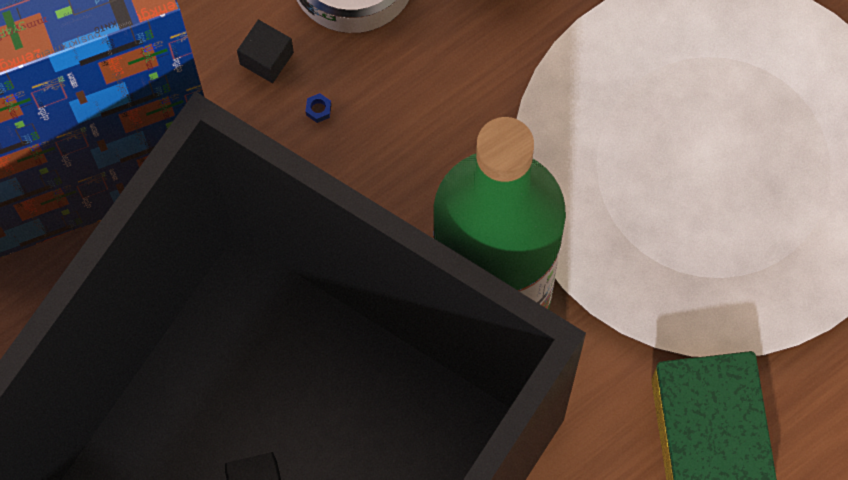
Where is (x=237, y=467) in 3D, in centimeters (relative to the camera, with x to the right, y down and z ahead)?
(-11.8, 14.4, 139.0)

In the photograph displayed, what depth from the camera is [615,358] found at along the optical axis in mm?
1420

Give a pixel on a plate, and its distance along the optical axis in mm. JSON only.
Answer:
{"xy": [700, 169], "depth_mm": 1454}

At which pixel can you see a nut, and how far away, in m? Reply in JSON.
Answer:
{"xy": [314, 101], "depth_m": 1.468}

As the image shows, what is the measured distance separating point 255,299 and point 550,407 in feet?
0.84

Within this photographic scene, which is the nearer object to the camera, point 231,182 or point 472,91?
point 231,182

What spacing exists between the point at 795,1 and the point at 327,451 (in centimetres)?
43.7

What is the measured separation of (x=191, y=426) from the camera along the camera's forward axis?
1406 mm

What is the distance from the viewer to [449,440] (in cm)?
140.2

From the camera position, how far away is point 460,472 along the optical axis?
139.6cm

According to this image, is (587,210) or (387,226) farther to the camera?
(587,210)

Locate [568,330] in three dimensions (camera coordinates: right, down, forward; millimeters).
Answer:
(79, 49, 1199)

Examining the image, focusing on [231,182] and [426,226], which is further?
[426,226]

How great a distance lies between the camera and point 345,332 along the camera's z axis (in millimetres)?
1424

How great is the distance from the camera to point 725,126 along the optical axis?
1.46m

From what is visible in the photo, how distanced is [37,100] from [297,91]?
0.28 m

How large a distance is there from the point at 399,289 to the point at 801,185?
0.31 metres

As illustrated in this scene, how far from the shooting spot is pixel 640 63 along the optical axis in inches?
58.04

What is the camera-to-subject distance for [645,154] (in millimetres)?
1458
